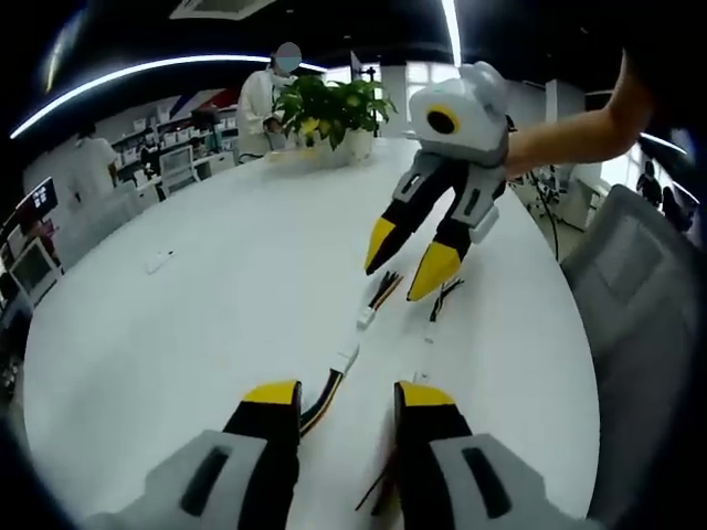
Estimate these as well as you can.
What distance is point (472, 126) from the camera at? 124 millimetres
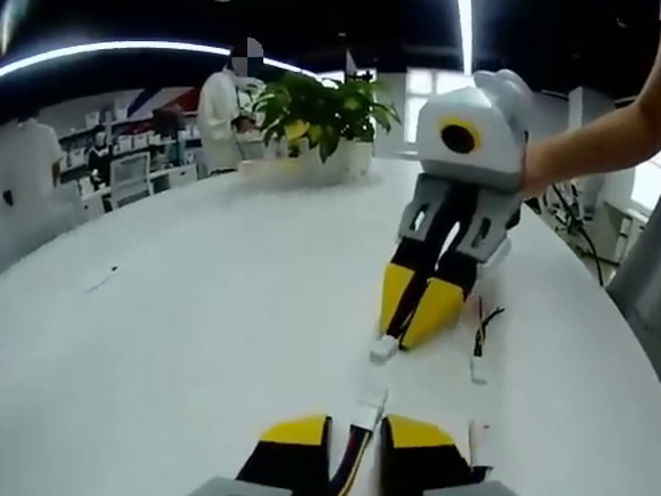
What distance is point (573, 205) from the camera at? 2558 millimetres
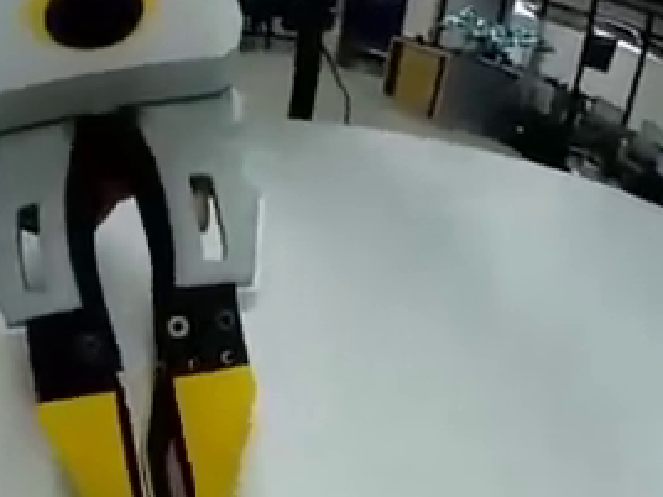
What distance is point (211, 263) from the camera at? 134 millimetres
